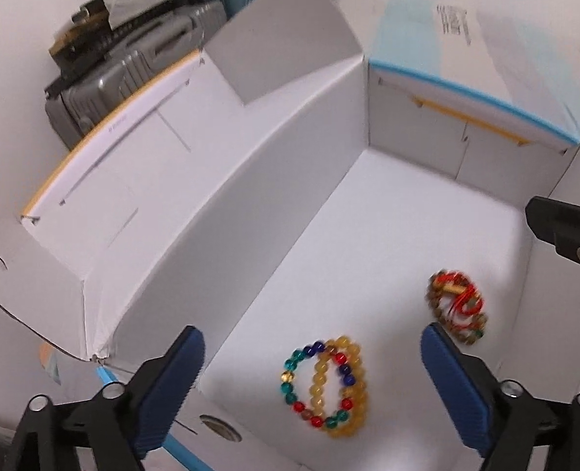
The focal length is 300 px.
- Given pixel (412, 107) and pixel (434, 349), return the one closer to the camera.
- pixel (434, 349)
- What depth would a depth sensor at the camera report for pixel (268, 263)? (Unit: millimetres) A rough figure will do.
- 265 millimetres
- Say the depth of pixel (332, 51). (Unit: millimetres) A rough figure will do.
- 273 millimetres
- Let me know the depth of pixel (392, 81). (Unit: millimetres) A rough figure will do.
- 258 millimetres
